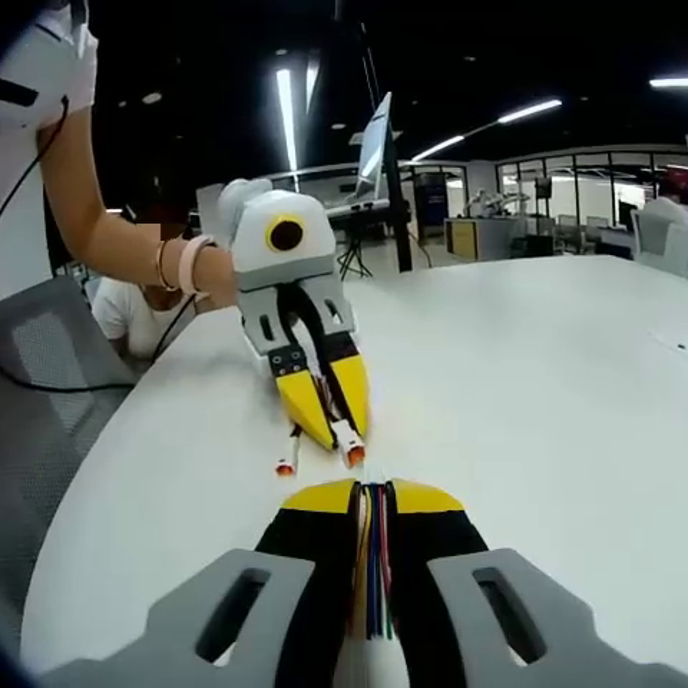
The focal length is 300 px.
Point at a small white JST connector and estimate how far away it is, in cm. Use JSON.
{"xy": [350, 445], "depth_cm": 15.5}
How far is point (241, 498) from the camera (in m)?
0.14
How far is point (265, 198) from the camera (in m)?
0.18
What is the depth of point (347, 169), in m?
4.91
